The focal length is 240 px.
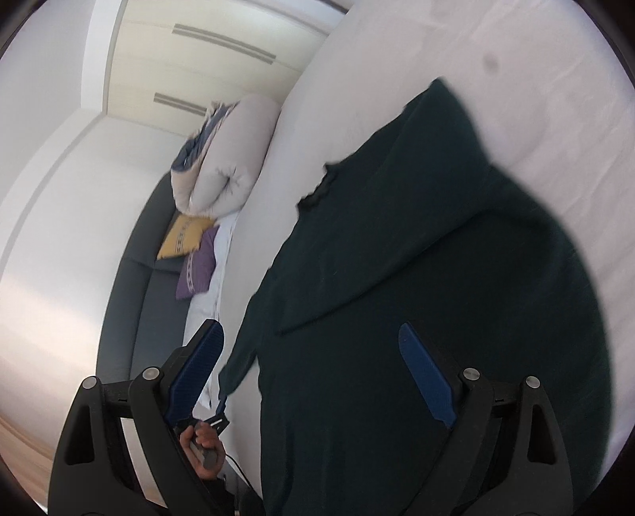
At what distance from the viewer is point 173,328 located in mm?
1467

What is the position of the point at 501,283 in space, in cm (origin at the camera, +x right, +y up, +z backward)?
(14.6, -1.5, -14.3)

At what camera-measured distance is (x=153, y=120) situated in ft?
6.816

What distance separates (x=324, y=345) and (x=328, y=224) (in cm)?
18.3

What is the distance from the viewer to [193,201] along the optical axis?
53.14 inches

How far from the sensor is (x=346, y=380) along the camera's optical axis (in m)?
0.249

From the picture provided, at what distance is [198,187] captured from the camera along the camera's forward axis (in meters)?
1.226

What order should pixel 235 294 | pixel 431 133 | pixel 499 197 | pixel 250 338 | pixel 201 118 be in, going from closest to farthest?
pixel 499 197 → pixel 431 133 → pixel 250 338 → pixel 235 294 → pixel 201 118

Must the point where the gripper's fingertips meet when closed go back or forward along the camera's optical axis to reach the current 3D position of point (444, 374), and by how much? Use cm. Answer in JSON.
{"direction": "back", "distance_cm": 5.8}

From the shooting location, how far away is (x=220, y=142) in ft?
3.556

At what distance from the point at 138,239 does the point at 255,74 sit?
178.1 centimetres

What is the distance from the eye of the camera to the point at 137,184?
1.893 metres

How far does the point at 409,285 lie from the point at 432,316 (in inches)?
1.60

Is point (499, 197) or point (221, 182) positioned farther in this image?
point (221, 182)

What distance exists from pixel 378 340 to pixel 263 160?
1123mm

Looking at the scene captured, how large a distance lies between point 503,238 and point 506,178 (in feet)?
0.175

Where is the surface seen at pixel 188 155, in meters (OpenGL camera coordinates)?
(-0.638, 0.579, -1.136)

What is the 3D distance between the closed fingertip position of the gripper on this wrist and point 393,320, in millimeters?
124

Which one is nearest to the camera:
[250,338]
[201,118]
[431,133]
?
[431,133]

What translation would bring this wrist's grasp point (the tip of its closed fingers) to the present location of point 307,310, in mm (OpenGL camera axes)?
(0, -34, -230)

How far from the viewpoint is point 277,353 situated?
41.7 cm

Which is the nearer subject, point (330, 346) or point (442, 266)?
point (442, 266)

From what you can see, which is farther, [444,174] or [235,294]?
[235,294]

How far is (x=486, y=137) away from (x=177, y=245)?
1.668 m

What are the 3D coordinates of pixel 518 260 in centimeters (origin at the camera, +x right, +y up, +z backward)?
(15.9, 0.1, -13.3)

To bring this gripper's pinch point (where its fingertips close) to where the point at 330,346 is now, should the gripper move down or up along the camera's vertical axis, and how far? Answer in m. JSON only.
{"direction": "down", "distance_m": 0.068}

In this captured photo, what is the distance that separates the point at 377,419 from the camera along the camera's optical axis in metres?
0.196
